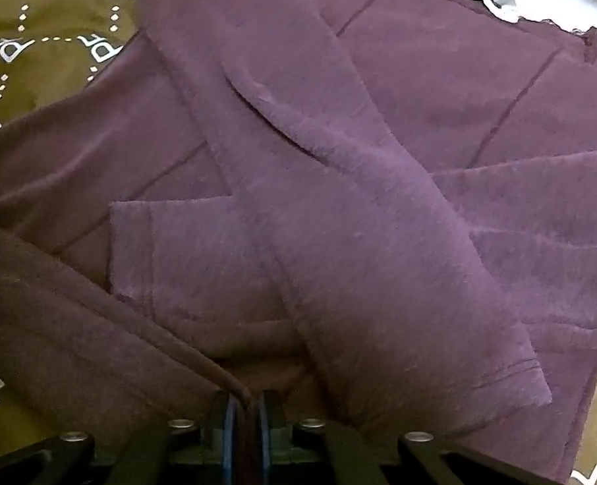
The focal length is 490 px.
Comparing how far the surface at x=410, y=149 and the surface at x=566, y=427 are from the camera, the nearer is the surface at x=566, y=427.
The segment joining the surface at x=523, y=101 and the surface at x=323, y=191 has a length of 13.6 cm.
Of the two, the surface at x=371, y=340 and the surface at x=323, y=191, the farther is the surface at x=323, y=191.
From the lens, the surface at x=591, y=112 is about 24.7 cm away.
